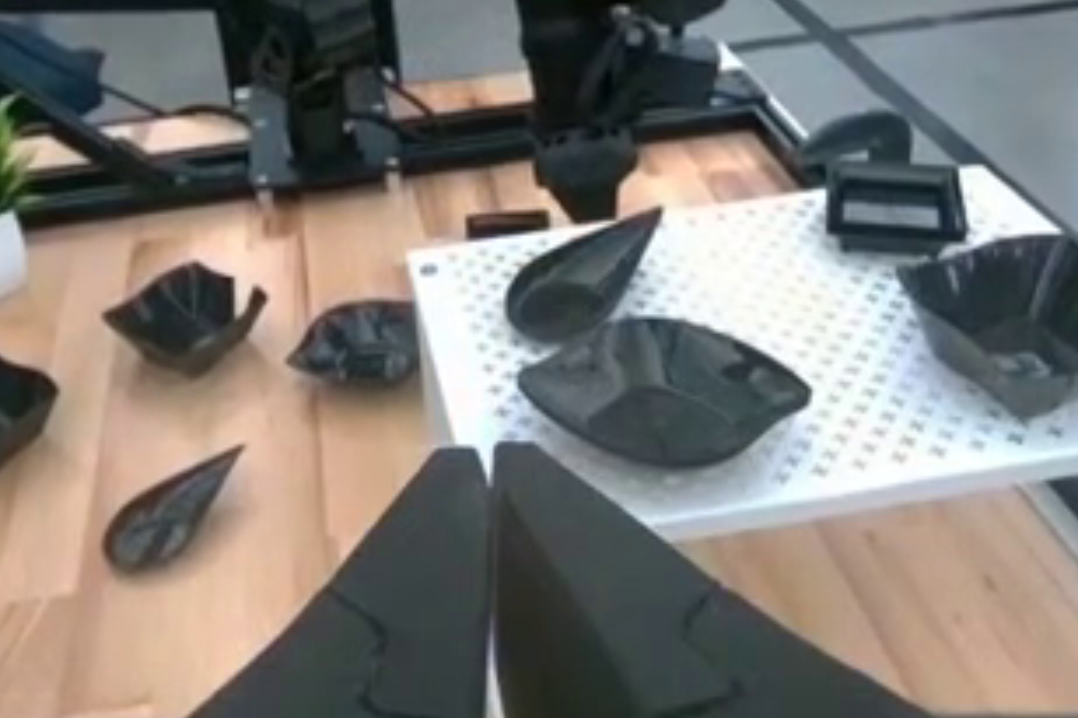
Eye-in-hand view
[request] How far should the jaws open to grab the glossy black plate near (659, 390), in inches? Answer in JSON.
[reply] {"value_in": 3}
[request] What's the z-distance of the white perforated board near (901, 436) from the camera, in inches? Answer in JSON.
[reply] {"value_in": 18}
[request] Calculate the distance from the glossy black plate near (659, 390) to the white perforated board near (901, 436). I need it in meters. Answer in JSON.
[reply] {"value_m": 0.10}
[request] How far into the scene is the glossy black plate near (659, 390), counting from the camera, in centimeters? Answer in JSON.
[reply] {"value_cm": 44}
